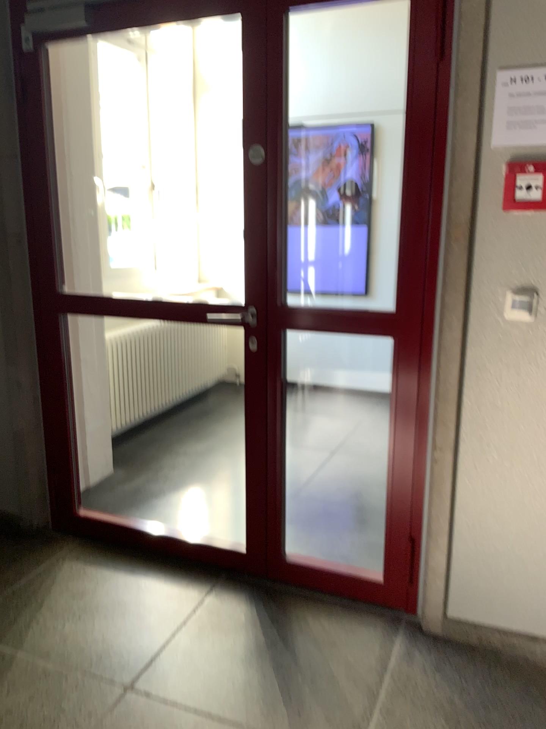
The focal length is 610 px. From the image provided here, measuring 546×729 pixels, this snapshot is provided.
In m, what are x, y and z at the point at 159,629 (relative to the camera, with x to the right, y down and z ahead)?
(-0.40, 0.93, 2.14)

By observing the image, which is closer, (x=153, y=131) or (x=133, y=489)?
(x=133, y=489)

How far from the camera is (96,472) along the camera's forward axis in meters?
3.30

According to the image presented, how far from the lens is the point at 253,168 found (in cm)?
209

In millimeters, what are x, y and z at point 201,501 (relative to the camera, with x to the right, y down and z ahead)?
(-362, 694, 3062)

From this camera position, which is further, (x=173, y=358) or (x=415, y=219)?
(x=173, y=358)

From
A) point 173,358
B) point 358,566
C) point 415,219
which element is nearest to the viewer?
point 415,219

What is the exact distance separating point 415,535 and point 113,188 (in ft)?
10.7

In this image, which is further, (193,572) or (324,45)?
(324,45)

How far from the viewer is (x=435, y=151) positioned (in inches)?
73.5

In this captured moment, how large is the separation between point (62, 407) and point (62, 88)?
1432 mm

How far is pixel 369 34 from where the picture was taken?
4414mm

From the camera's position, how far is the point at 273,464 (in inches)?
90.8

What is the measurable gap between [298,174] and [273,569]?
10.7ft

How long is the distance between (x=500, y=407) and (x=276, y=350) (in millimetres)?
786

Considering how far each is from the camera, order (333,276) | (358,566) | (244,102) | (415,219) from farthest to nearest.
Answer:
1. (333,276)
2. (358,566)
3. (244,102)
4. (415,219)

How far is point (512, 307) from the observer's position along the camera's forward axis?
1830mm

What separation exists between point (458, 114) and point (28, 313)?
1.84 metres

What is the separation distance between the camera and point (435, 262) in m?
1.94

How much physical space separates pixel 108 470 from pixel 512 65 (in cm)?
277

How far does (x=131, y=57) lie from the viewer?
427 centimetres

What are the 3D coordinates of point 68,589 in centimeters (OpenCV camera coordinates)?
(-80, 88, 238)

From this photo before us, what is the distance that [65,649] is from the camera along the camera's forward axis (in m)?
2.05
